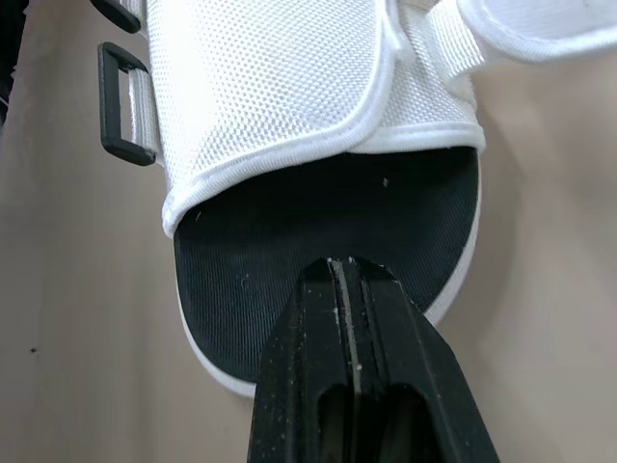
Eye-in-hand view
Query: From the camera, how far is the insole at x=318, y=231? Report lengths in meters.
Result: The insole at x=318, y=231 sits about 0.12 m away.
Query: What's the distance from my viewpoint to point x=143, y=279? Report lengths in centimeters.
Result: Point x=143, y=279 sits about 14 cm away.
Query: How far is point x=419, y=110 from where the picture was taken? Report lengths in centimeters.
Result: 11 cm, roughly.
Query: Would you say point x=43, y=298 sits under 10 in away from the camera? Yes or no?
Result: Yes.
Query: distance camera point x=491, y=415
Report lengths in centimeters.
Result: Depth: 11 cm.
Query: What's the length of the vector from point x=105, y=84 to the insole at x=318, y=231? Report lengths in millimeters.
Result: That's roughly 76 mm.
